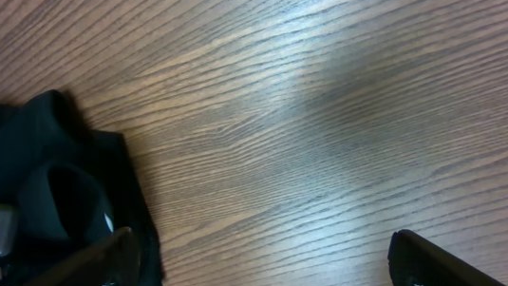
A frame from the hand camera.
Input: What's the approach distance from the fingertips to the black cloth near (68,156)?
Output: 19 cm
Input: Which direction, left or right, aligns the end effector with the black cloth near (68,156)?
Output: left
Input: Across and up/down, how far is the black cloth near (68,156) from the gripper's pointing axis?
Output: left 19 cm, then down 7 cm
